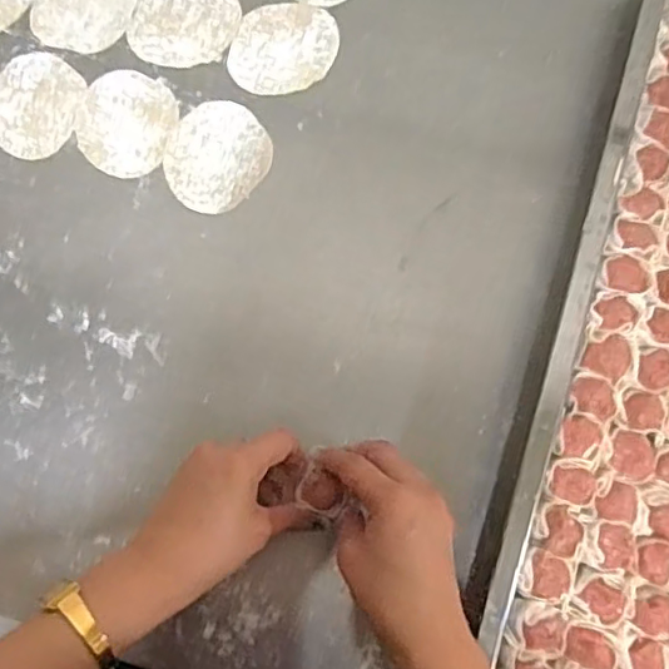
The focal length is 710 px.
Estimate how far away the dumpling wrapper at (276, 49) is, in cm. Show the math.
Edge pixels: (228, 49), (339, 49)
True size ≈ 8.8 cm
Apparent size = 339 − 228 = 111 px
Depth = focal length × true size ÷ apparent size = 710 × 8.8 ÷ 111 = 56.3 cm
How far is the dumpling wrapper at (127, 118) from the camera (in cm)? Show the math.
Edge pixels: (144, 74), (106, 174)
True size ≈ 8.4 cm
Apparent size = √((144 − 106)² + (174 − 74)²) = 107 px
Depth = focal length × true size ÷ apparent size = 710 × 8.4 ÷ 107 = 55.7 cm
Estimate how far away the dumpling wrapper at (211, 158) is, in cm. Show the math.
Edge pixels: (217, 101), (217, 215)
True size ≈ 8.7 cm
Apparent size = 215 − 101 = 114 px
Depth = focal length × true size ÷ apparent size = 710 × 8.7 ÷ 114 = 54.2 cm
